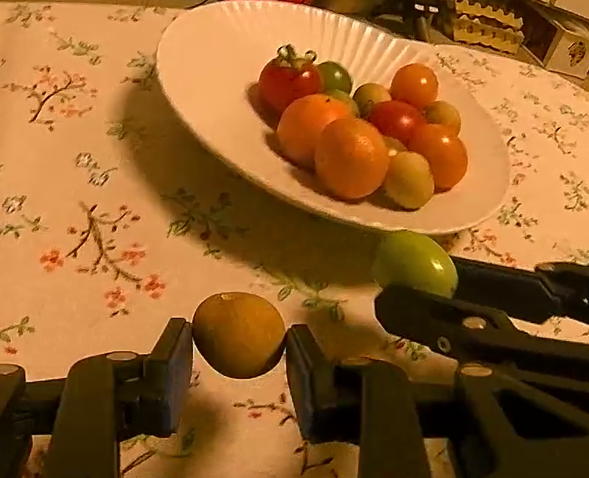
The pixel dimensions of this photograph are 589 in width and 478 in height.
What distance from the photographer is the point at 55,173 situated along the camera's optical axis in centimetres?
24.5

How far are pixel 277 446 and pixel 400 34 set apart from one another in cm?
136.2

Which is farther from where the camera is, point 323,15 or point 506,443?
point 323,15

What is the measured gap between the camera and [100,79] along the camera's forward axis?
30.7cm

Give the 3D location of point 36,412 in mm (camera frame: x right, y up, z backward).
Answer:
(-45, -32, -87)

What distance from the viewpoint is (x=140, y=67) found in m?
0.325

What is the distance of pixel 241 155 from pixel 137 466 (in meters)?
0.145

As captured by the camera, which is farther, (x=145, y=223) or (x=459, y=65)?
(x=459, y=65)

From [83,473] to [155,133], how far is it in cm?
24.1

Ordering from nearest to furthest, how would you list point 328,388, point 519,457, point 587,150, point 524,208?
point 519,457 < point 328,388 < point 524,208 < point 587,150

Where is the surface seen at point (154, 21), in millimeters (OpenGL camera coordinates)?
(-99, 158, -368)

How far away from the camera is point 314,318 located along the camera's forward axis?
9.42 inches

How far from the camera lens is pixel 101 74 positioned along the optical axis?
0.310 metres

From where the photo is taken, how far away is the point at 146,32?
0.356m

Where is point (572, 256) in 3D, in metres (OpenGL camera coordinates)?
(0.180, -0.013, -0.323)

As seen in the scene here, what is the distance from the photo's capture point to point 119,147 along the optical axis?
0.884ft

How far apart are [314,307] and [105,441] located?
0.574ft

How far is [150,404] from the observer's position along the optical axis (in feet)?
0.333

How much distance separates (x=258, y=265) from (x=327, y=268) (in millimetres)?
34

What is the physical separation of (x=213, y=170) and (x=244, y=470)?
154 mm

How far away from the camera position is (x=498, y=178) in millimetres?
291

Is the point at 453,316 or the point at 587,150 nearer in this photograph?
the point at 453,316

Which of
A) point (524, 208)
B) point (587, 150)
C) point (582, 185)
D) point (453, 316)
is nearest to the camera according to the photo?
point (453, 316)
